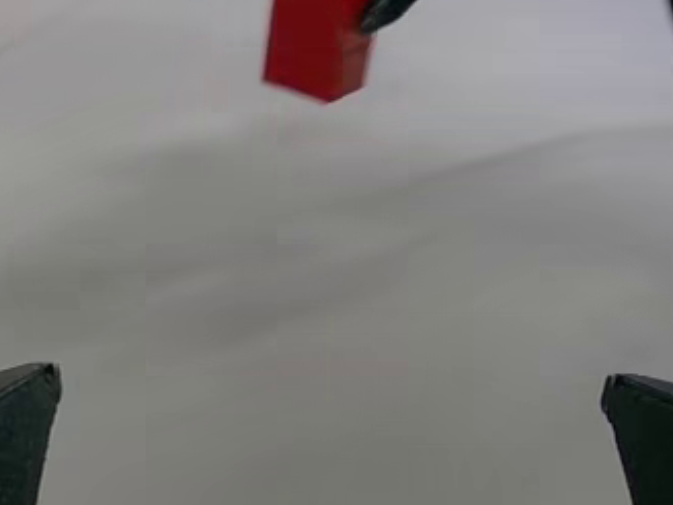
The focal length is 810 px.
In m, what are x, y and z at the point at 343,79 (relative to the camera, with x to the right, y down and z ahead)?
(0.002, -0.067, 0.327)

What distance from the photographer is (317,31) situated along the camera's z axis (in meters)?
0.319

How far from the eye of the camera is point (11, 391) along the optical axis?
0.080m

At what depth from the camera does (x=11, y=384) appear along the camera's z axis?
0.270 ft

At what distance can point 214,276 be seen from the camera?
299 mm

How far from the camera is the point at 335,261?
31.4 centimetres

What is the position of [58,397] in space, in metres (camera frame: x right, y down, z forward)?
(-0.035, 0.018, 0.099)

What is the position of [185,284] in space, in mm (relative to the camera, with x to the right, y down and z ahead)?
(-55, 12, 293)

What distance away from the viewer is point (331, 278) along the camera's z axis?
0.304 meters

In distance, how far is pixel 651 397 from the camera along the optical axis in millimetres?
95

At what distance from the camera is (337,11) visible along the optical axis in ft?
1.025

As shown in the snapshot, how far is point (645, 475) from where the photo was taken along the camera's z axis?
0.307 ft
